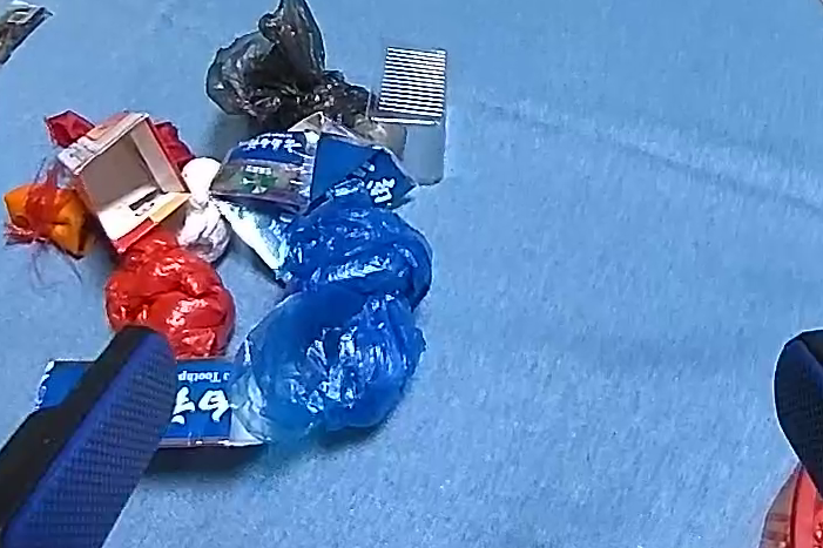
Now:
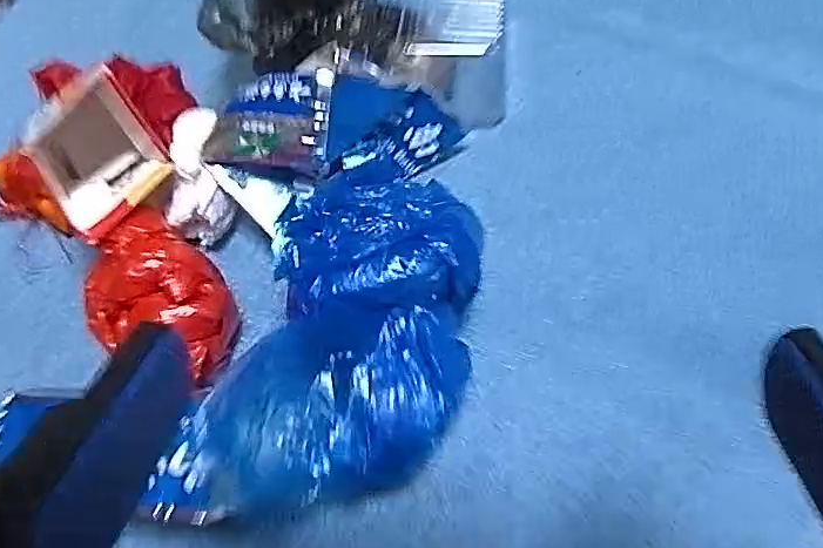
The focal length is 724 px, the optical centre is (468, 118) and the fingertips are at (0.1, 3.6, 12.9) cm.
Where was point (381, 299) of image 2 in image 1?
[363, 287]
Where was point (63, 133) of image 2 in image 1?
[94, 165]
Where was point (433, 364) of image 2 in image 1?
[401, 334]
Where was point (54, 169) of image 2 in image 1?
[79, 196]
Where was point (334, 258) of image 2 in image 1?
[330, 255]
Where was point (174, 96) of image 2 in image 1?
[176, 148]
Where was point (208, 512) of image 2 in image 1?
[228, 439]
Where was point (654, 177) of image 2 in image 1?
[559, 224]
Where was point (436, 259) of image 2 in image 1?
[402, 261]
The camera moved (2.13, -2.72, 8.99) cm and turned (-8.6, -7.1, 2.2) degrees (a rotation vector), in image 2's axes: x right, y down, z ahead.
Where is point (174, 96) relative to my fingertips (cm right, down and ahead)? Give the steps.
Match in image 1: (176, 148)
Lens distortion: large, but it mostly cancels out here
Without the rotation = (176, 148) rotated by (8.6, 7.1, -2.2) degrees = (274, 49)
Shift in x = 274 − 174 = 100 px
Pixels from centre = 274 − 468 = -194 px
Depth = (focal length × move right − pixels from centre × move ahead) ÷ shift = (724 × 2.13 − (-194) × 8.99) ÷ 100 = (1542.12 − (-1744.06)) ÷ 100 = 3286.18 ÷ 100 = 32.9 cm
Right of the camera ≈ -14.2 cm
Down from the camera ≈ -1.0 cm
Offset = (right, down, depth) − fingertips = (-14.2, -1.0, 32.9) − (0.1, 3.6, 12.9) = (-14.3, -4.6, 20.0) cm
Would closing now pinch that exact spot? no
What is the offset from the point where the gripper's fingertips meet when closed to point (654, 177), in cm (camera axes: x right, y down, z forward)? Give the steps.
Match in image 1: (559, 224)
Lens distortion: small
Without the rotation = (559, 224) rotated by (8.6, 7.1, -2.2) degrees = (653, 110)
Shift in y = 110 − 177 = -67 px
Pixels from centre = 110 − 118 = -8 px
Depth = (focal length × move down − pixels from centre × move ahead) ÷ shift = (724 × (-2.72) − (-8) × 8.99) ÷ (-67) = (-1969.28 − (-71.92)) ÷ (-67) = -1897.36 ÷ (-67) = 28.3 cm
Right of the camera ≈ 7.5 cm
Down from the camera ≈ 2.4 cm
Offset = (right, down, depth) − fingertips = (7.5, 2.4, 28.3) − (0.1, 3.6, 12.9) = (7.4, -1.2, 15.4) cm
Would closing now pinch that exact spot? no
